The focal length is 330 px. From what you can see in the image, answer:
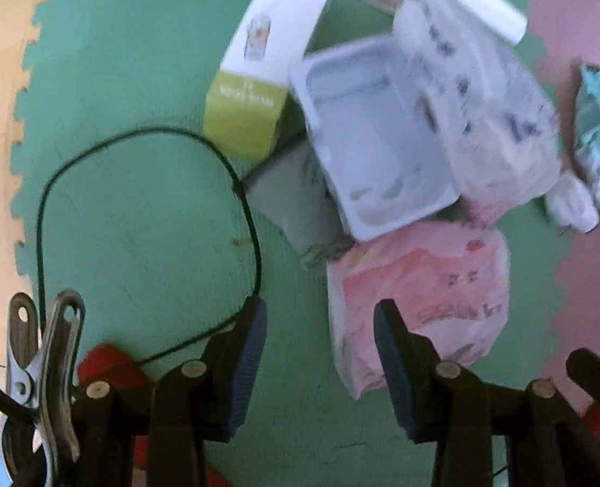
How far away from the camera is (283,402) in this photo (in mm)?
275

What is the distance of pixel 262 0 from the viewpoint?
0.182 m

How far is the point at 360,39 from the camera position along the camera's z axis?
22.8cm

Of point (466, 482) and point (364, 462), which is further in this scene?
point (364, 462)

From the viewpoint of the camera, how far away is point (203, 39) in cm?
22.8

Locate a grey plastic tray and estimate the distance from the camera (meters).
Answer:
[369, 141], 0.216 meters

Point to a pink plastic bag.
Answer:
(417,285)

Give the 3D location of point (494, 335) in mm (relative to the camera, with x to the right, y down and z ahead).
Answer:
(139, 69, 201)

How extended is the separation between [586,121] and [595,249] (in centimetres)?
15.0

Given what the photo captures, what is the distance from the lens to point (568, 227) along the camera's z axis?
9.75 inches

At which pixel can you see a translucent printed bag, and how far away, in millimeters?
(480, 92), 153 millimeters

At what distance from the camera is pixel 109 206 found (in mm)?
252

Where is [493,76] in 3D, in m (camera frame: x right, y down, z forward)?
(0.116, -0.099, 0.153)

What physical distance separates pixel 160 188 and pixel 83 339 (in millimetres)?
178

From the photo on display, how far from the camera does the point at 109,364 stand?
0.254m

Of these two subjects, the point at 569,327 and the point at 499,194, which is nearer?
the point at 499,194

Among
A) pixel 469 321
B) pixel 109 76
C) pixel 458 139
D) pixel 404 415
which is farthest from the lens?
pixel 109 76

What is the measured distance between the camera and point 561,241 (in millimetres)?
258

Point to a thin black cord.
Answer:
[151, 130]

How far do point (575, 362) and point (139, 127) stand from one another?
1.118 ft

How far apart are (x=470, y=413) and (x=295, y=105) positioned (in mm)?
234
